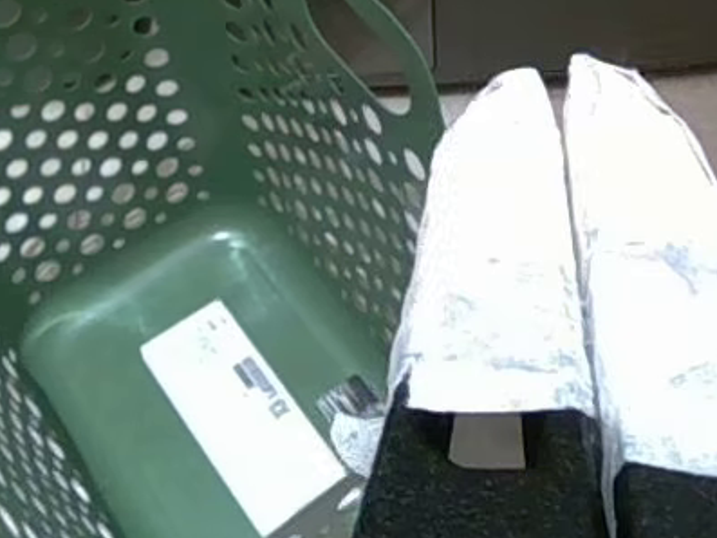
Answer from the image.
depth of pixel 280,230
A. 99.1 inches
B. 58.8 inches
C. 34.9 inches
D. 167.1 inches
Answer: C.
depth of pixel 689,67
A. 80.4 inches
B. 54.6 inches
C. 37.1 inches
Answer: C.
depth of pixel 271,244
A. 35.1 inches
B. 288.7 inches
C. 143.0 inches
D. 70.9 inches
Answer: A.
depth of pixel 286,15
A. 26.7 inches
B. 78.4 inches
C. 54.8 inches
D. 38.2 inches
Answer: A.
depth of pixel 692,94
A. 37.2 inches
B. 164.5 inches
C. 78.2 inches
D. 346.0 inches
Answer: A.
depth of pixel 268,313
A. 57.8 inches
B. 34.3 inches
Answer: B.
